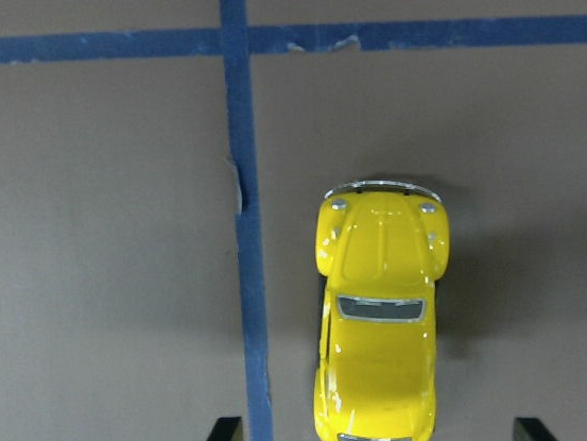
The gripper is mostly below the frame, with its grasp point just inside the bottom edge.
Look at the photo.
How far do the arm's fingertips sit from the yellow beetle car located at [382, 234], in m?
Roughly 0.066 m.
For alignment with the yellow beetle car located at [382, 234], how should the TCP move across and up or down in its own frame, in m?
Right: 0.003 m, then up: 0.064 m.
